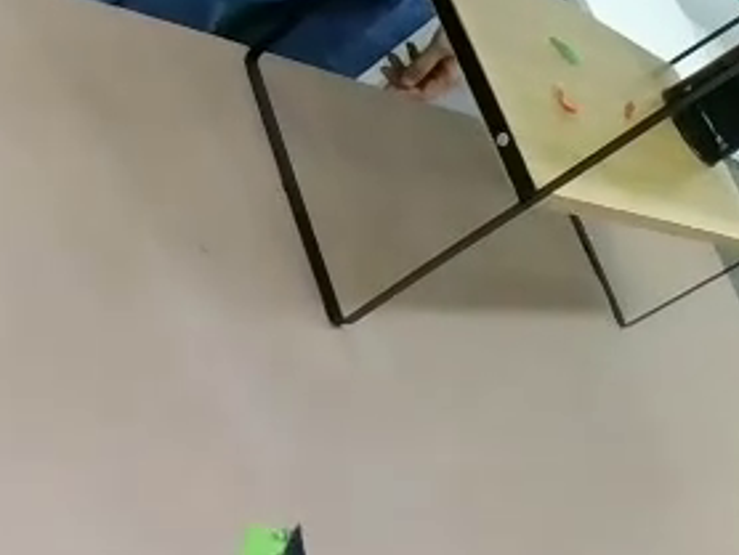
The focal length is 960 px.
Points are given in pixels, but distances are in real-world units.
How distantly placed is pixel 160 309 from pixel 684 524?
20.61 inches

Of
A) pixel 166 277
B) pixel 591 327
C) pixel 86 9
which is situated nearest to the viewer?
pixel 166 277

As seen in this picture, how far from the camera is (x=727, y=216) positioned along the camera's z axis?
75.6cm

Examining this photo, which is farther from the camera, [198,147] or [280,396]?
[198,147]

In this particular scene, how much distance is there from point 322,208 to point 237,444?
205 millimetres

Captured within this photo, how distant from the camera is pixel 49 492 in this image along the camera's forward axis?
1.301 ft

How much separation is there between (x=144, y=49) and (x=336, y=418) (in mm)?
256

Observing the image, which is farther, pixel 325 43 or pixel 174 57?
pixel 325 43

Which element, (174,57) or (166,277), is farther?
(174,57)

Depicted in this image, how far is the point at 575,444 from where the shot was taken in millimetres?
727

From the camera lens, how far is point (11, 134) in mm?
474

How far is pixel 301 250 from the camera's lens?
23.87 inches

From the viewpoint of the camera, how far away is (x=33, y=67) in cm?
50.5

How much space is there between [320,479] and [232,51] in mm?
302

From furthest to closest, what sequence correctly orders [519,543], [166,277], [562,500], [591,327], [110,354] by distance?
[591,327] → [562,500] → [519,543] → [166,277] → [110,354]

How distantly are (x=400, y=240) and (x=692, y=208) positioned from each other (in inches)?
8.70

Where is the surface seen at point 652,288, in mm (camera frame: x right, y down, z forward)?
(300, 12, 995)

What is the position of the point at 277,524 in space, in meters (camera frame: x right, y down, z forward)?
(-0.049, 0.126, 0.482)

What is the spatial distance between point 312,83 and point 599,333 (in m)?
0.347

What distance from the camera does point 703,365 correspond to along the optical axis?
3.279 feet

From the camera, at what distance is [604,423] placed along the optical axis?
2.561 feet

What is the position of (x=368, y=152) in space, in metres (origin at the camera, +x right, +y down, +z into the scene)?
(-0.002, -0.093, 0.716)

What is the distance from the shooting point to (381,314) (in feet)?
2.080
